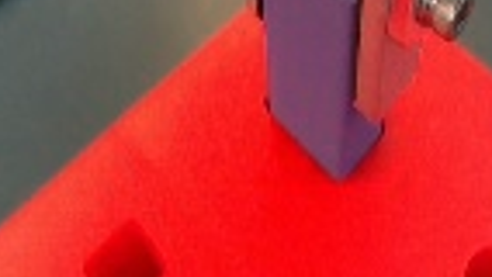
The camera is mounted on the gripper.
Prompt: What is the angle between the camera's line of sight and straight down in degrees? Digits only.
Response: 36

